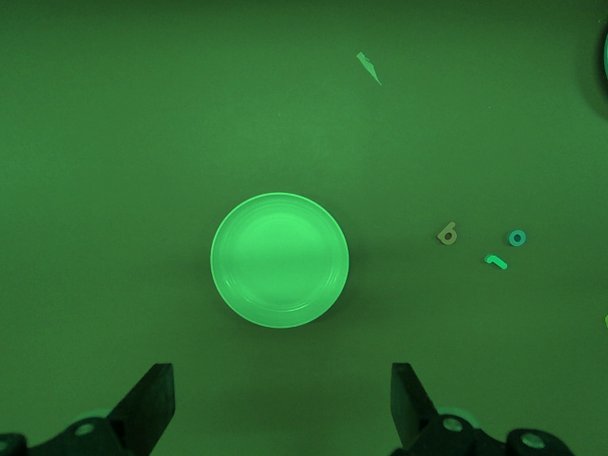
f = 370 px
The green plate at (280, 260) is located 15 inches from the end effector's fingertips.
